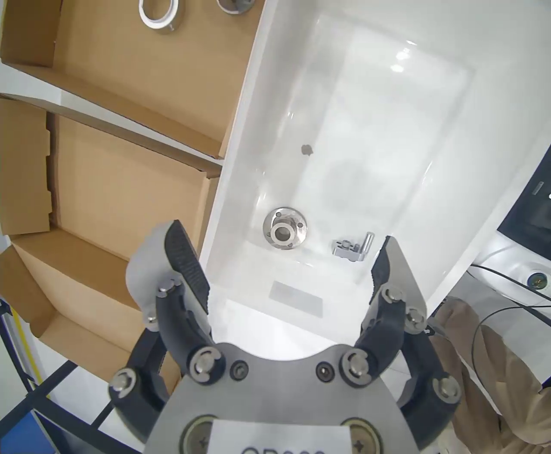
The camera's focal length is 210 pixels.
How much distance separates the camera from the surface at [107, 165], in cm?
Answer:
~27.5 cm.
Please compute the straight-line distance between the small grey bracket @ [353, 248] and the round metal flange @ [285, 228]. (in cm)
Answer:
~9.0 cm.
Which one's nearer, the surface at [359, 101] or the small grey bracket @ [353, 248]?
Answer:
The surface at [359, 101].
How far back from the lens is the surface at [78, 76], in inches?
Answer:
~10.0 in.
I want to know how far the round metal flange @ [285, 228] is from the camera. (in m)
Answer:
~0.262 m.
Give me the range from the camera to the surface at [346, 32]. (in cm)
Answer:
~18.6 cm.
